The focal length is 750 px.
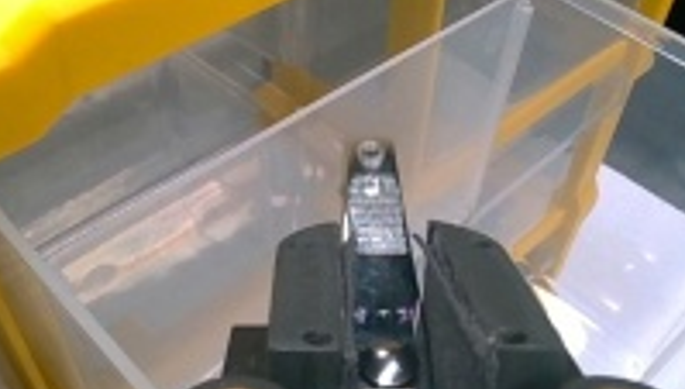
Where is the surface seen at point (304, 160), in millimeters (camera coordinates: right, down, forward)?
(-7, -6, 132)

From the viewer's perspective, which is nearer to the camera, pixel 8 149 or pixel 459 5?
pixel 8 149

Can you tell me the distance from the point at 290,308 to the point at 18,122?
2.05 inches

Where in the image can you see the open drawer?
[676, 208]

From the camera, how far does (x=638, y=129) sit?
166 mm

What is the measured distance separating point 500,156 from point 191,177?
0.343ft

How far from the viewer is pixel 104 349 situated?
89 mm

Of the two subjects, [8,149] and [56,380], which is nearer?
[8,149]

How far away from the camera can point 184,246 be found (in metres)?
0.134

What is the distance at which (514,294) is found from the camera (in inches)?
3.46

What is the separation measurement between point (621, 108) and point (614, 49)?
0.046 ft

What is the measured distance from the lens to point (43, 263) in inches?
3.92

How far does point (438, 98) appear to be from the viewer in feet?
0.536

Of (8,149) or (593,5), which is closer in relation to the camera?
(8,149)

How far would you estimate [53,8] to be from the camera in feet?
0.355

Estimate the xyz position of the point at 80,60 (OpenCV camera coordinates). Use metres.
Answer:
(-0.040, -0.020, 0.114)

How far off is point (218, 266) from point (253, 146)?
31mm

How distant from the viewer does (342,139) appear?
138mm
